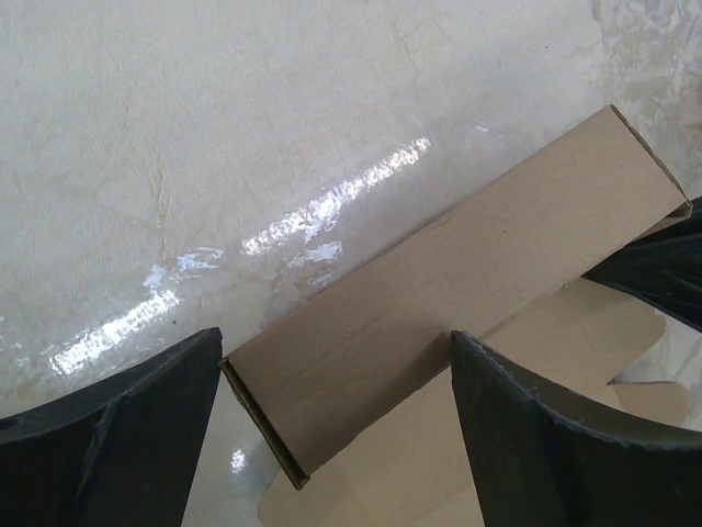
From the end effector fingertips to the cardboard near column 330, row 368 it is 1 centimeter.
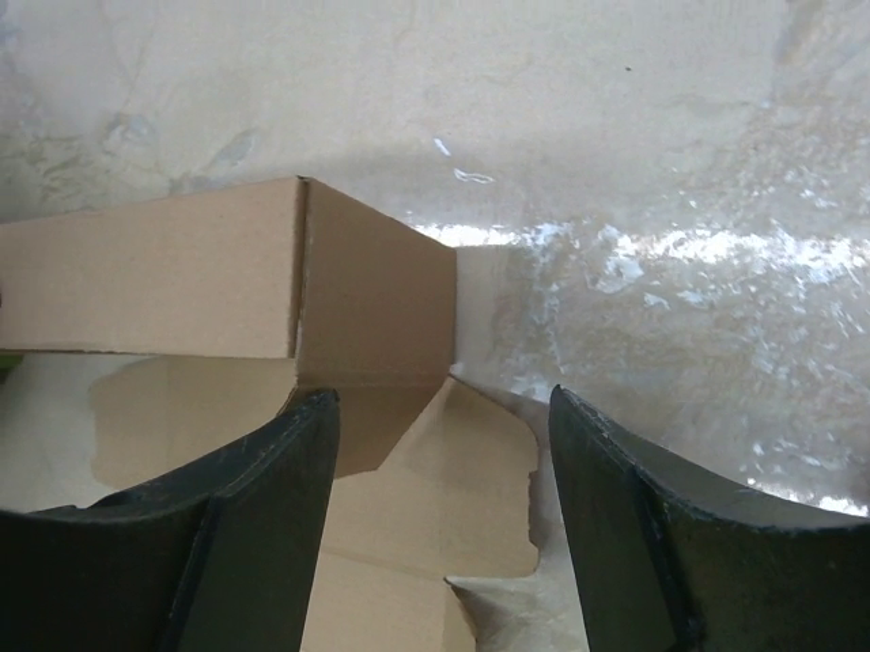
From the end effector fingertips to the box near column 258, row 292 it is 6 centimeters.
